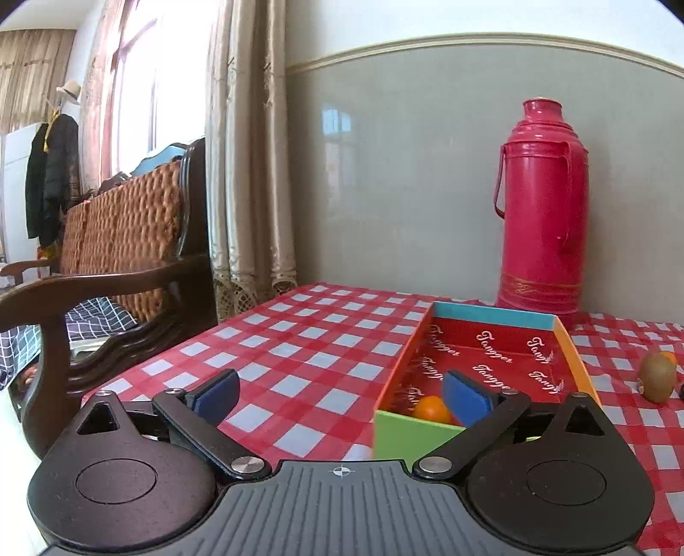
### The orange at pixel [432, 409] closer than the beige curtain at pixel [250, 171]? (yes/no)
yes

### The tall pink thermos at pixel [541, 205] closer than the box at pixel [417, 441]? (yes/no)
no

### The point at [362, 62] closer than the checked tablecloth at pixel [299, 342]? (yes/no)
no

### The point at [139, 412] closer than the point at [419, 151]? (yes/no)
yes

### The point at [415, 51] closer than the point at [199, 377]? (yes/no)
no

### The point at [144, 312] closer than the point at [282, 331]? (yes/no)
no

